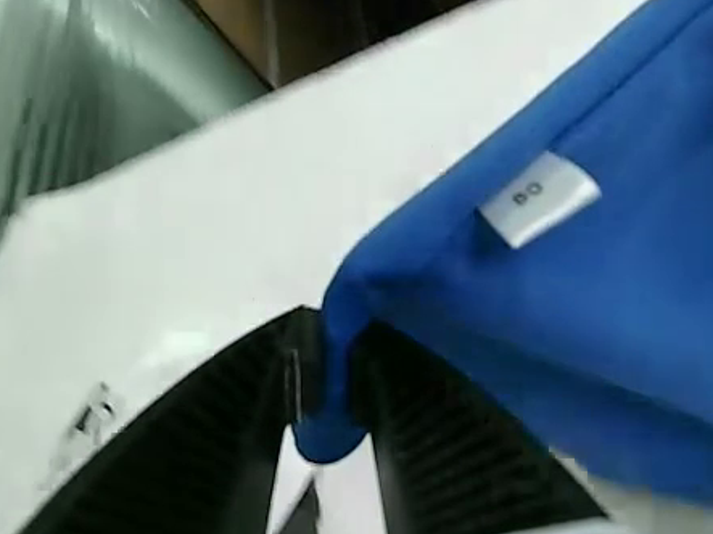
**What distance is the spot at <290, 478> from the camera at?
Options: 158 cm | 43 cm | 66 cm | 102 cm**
43 cm

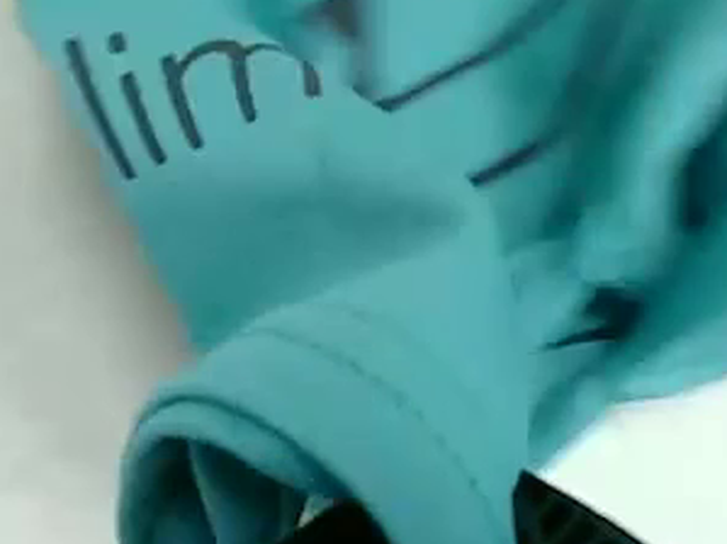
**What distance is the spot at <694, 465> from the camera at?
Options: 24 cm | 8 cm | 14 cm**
24 cm

